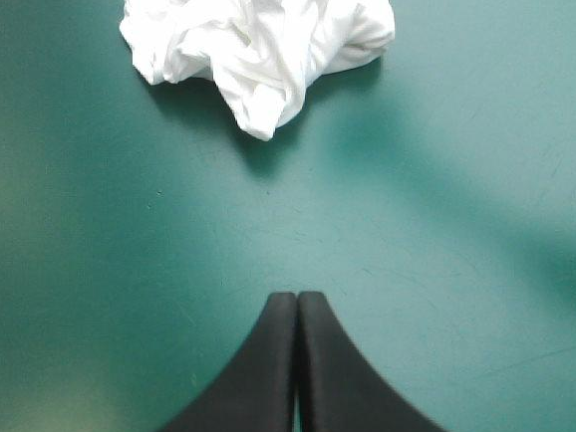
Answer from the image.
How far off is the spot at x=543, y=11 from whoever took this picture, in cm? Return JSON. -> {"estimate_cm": 45.4}
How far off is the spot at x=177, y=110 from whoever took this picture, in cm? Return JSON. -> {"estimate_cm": 42.3}
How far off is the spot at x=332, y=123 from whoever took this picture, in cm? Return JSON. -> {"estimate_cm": 41.9}
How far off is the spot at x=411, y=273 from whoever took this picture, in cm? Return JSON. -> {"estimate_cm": 38.2}
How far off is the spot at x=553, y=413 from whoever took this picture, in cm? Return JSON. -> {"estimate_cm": 35.4}
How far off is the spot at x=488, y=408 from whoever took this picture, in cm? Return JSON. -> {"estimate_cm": 35.5}
